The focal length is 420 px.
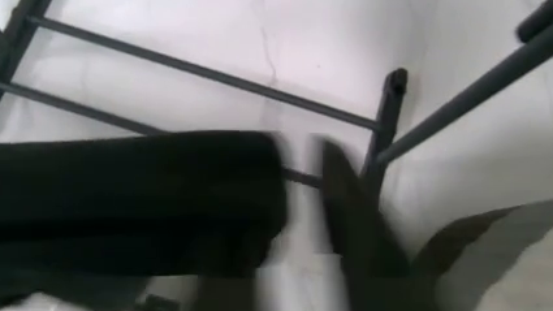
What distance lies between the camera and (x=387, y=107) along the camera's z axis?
81.8cm

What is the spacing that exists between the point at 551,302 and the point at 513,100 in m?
0.654

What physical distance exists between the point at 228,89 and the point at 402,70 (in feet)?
1.096

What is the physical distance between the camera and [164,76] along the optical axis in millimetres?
794

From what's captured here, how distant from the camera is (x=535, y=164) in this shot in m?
0.868

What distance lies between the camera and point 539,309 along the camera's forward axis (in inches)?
13.96

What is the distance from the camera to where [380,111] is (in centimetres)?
82.2

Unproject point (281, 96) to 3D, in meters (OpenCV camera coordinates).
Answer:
(0.008, -0.111, 0.810)

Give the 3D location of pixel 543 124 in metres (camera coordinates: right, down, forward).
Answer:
(0.552, -0.065, 0.897)

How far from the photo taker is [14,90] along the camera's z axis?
744 mm

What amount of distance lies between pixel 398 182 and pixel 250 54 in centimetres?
38.0

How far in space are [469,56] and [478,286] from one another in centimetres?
57.2

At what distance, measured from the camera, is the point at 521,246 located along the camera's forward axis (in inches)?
18.96

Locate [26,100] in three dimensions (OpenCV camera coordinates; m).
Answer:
(-0.457, -0.100, 0.748)

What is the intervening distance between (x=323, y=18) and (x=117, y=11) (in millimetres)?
409

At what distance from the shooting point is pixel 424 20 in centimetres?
90.1

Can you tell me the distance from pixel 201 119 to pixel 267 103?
12.9 cm

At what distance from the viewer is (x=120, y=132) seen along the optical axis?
753mm
